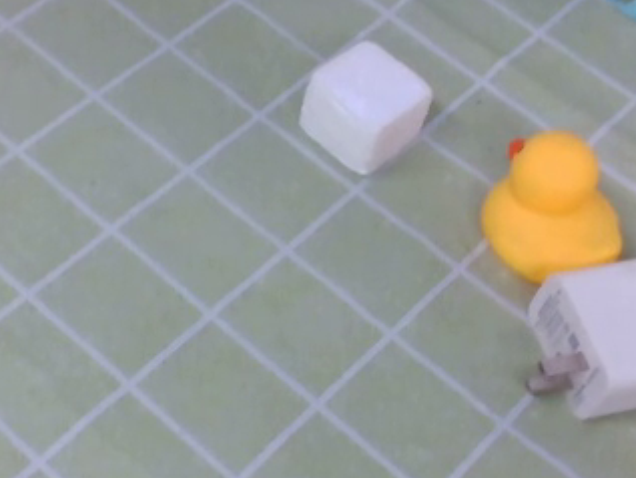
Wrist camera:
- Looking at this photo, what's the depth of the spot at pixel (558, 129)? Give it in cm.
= 50.6
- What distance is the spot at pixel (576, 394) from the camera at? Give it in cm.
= 42.0
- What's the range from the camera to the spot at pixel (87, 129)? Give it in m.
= 0.461
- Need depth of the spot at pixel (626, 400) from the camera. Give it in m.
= 0.414
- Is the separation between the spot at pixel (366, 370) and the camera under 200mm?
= no
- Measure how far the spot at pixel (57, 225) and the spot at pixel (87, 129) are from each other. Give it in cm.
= 4.7
